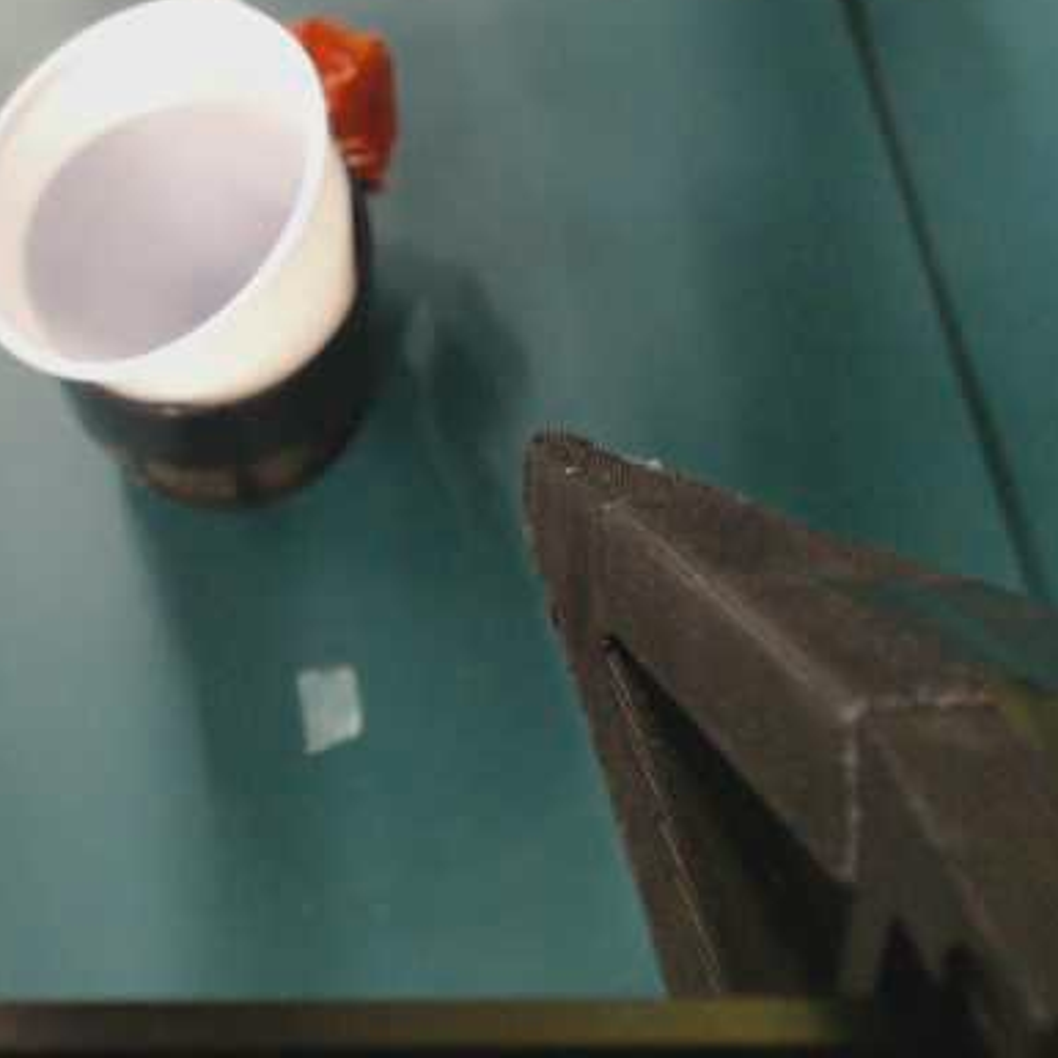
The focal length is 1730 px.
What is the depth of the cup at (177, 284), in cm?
37.0
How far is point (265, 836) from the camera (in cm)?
36.1
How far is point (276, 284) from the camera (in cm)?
30.9
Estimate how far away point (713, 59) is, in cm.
42.2
